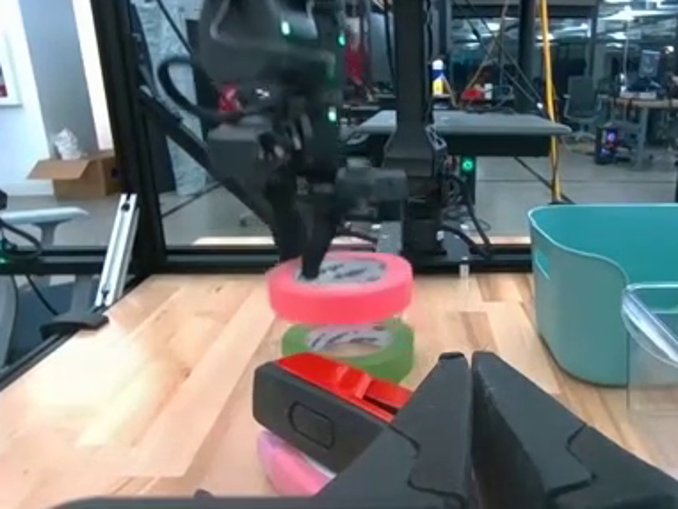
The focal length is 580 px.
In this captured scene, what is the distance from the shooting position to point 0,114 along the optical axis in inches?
195.44

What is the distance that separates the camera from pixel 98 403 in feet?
1.637

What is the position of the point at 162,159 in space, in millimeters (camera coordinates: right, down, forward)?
(-227, -124, 804)

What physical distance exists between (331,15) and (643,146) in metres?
4.891

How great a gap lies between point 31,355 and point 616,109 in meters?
5.133

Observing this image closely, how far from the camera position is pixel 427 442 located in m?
0.068

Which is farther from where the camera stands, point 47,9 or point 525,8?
point 47,9

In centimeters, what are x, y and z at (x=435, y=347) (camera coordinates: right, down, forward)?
(9.5, 9.2, 55.7)

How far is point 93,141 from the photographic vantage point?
17.920 ft

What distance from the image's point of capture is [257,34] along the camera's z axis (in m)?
0.399

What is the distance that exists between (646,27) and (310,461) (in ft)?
17.664

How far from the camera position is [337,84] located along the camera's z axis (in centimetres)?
46.9

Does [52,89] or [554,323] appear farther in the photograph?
[52,89]

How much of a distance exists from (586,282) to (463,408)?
39.1cm

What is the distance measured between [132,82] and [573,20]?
493.3cm

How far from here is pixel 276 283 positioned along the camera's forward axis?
0.468 m

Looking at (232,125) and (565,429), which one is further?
(232,125)

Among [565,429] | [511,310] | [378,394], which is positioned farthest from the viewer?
[511,310]

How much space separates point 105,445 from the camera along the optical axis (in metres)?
0.439

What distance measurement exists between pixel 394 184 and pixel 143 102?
17.26 inches

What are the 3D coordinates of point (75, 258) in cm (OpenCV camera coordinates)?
(-35.4, 0.8, 84.2)

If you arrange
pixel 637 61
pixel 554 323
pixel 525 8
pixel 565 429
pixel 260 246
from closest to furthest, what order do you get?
pixel 565 429, pixel 554 323, pixel 260 246, pixel 525 8, pixel 637 61

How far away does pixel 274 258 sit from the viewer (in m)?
0.805
